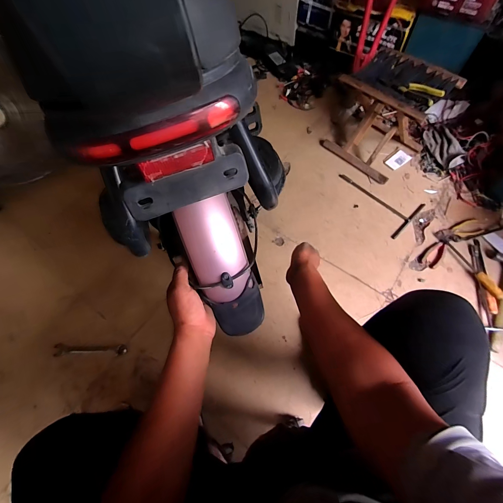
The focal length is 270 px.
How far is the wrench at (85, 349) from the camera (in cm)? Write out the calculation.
Edges: (53, 349), (127, 349)
Real span across the view ≈ 23.5 cm
Span in pixels = 127 - 53 = 74 px
Depth = focal length × real span / span in pixels = 270 × 23.5 / 74 = 85.7 cm
